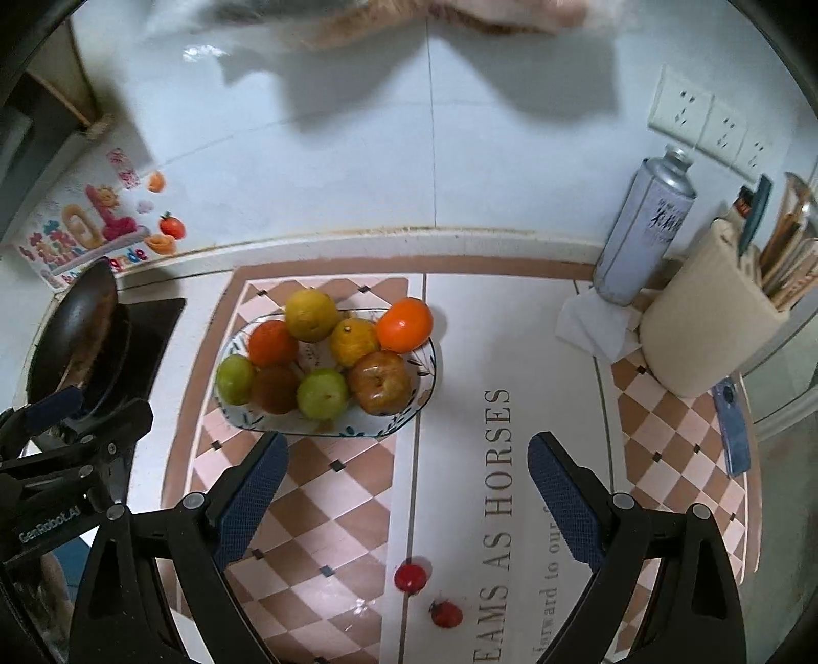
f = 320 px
the orange at (404, 328), width
0.060 m

How far does the camera sit from the spray can at (657, 211)?
0.249 m

What is the distance between the camera and the orange at (404, 328)?
0.310 m

